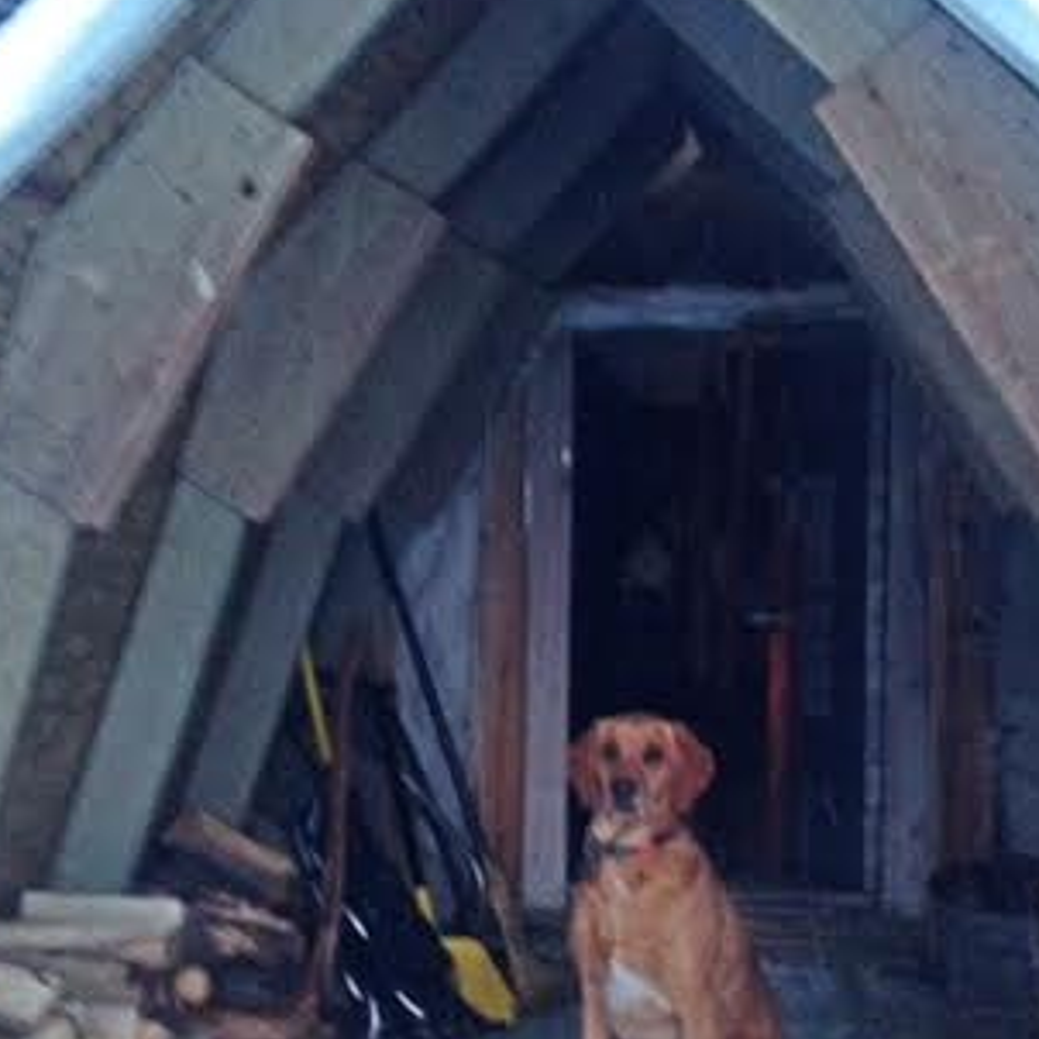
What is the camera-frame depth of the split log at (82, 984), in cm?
435.5
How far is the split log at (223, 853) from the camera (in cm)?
530.5
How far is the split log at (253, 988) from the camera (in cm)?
527.3
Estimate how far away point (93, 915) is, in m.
4.430
